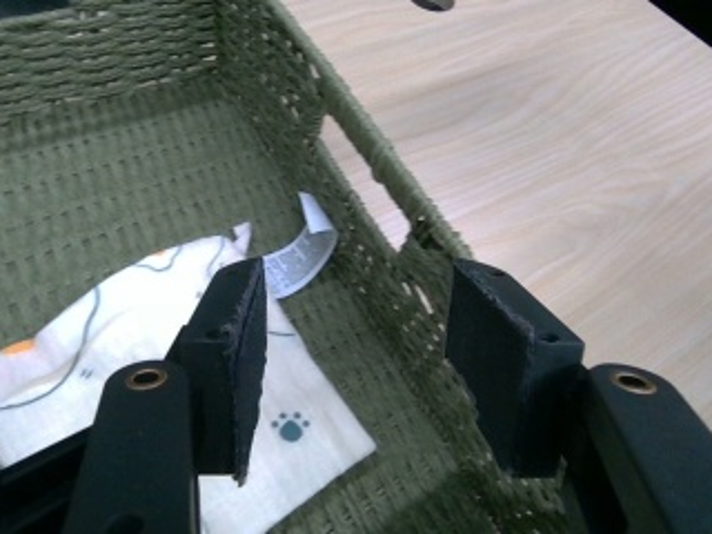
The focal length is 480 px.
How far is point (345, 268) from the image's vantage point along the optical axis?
0.286m

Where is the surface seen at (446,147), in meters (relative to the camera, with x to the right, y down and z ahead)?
(0.069, -0.093, 0.382)

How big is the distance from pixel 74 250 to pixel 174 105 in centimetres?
13.0

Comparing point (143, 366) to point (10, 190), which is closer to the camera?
point (143, 366)

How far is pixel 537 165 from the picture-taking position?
39.2 cm

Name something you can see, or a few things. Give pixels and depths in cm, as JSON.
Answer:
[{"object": "folded white cloth", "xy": [121, 334], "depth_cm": 23.2}]

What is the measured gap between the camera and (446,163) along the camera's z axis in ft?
1.225

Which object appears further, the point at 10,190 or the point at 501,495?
the point at 10,190

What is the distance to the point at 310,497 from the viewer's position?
0.730ft

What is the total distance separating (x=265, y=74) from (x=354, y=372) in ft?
0.592

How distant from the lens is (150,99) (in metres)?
0.335

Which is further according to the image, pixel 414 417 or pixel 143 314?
pixel 414 417

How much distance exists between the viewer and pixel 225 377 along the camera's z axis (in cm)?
7.2

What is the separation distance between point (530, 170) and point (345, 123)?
22.1 cm

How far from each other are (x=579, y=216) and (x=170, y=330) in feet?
0.991

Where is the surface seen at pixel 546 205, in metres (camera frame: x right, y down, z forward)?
(0.141, -0.046, 0.372)

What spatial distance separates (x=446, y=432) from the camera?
25.4cm

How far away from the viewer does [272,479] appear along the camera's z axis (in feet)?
0.727
